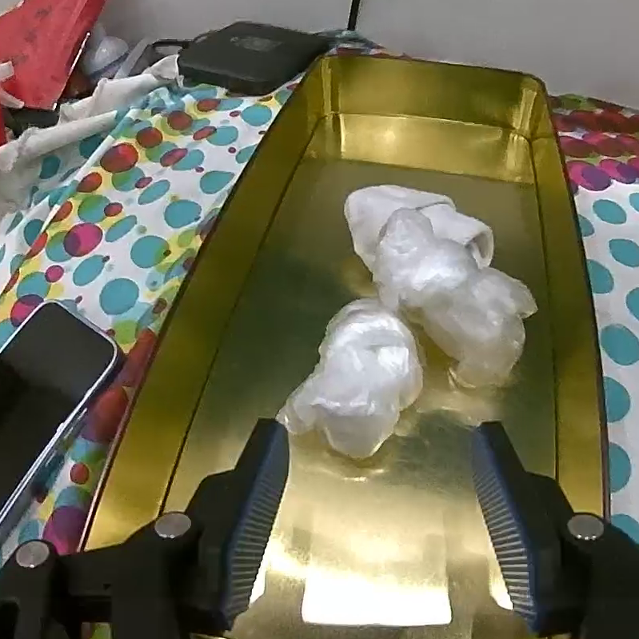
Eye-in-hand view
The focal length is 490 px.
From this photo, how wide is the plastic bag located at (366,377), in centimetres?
Approximately 3.8 cm.
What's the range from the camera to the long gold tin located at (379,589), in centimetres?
Approximately 16.0 cm.
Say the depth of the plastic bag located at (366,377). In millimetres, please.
Approximately 180 mm.
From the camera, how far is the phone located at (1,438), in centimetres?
Approximately 17.9 cm.
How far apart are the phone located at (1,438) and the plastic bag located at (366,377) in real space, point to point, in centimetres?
Approximately 18.3 cm.
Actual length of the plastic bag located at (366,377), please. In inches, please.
Approximately 2.2 in.
